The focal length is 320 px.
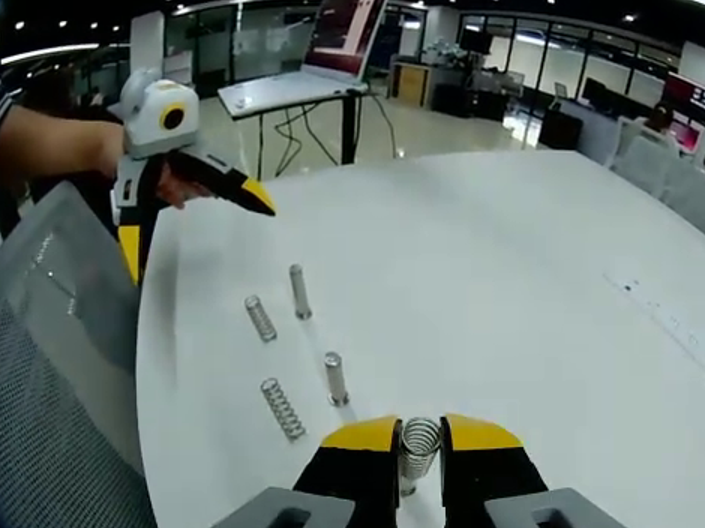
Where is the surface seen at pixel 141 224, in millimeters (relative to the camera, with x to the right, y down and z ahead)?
(-186, -36, 232)

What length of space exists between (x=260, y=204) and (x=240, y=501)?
270 mm

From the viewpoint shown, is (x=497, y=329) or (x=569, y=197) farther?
(x=569, y=197)

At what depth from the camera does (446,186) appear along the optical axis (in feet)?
1.79

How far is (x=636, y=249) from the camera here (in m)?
0.40

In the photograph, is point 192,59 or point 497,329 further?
point 192,59

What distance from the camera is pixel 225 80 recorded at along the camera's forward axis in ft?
15.04

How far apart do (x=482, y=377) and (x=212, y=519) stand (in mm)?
248

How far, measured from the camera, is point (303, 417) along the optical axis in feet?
0.73

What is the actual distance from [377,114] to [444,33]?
2.60 meters

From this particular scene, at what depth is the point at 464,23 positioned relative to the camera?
4650 mm

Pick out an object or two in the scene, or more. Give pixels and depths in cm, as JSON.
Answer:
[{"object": "half-hidden coiled steel spring", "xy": [422, 440], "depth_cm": 10.8}]

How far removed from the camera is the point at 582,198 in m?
0.55

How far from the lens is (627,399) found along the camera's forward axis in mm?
197

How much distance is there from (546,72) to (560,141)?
1494mm

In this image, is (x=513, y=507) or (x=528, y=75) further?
(x=528, y=75)

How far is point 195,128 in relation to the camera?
274 millimetres

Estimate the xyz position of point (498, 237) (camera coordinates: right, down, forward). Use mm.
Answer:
(205, -39, 416)
